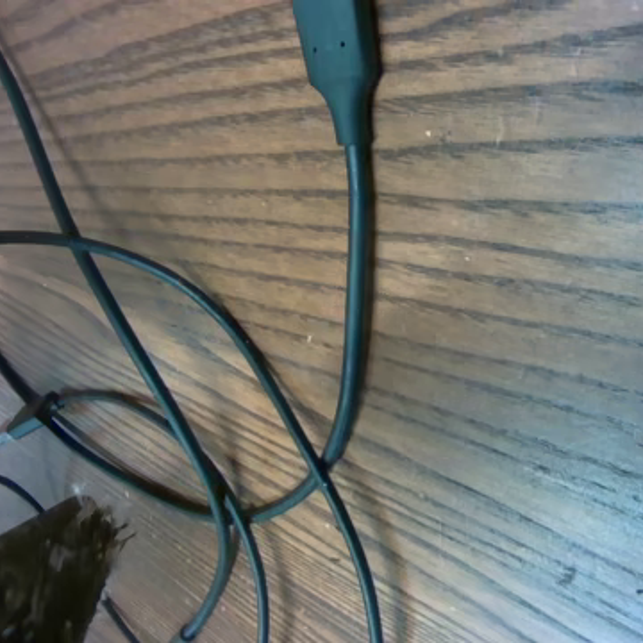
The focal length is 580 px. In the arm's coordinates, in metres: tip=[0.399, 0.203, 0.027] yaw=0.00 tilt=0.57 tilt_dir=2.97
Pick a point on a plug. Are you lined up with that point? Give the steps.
Plug: pixel (349, 41)
Where the gripper would land: (489, 438)
Error right in the picture ≈ -0.029 m
Error up in the picture ≈ 0.076 m
Picture right, in the arm's axes = (cos(yaw), sin(yaw)) = (cos(0.00), sin(0.00)) = (1.000, 0.000)
Picture up, in the arm's axes = (-sin(yaw), cos(yaw)) = (0.000, 1.000)
Move = error right × picture right + error up × picture up = -0.029 × (1.000, 0.000) + 0.076 × (0.000, 1.000) = (-0.029, 0.076) m
New position = tip + move = (0.399, 0.203) + (-0.029, 0.076) = (0.370, 0.279) m
Length of the move = √((-0.029)² + 0.076²) = 0.081 m
Lined up (within 0.02 m)? 0.081 ≥ 0.02, so no
